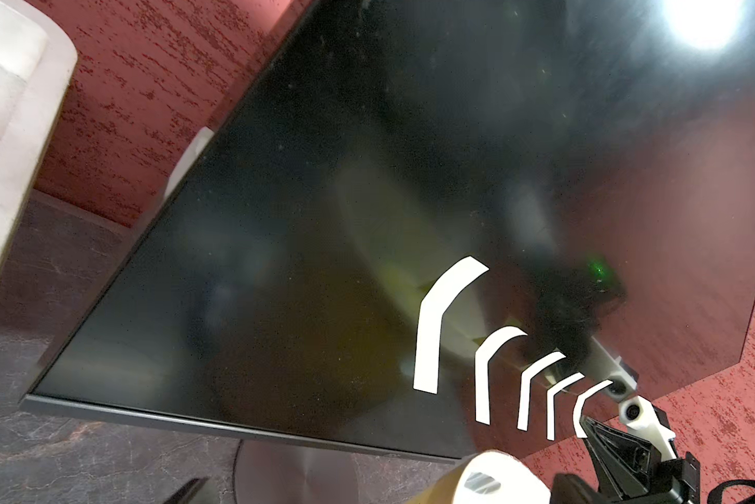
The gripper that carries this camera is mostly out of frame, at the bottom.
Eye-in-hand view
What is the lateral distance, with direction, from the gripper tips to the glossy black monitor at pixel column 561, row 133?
That's 6.7 cm right.

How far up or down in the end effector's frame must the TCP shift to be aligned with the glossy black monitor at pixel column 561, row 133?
In the end effector's frame, the vertical correction needed to align with the glossy black monitor at pixel column 561, row 133 is 7.9 cm up.

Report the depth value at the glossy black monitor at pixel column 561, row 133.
The camera is 13.1 cm from the glossy black monitor at pixel column 561, row 133.

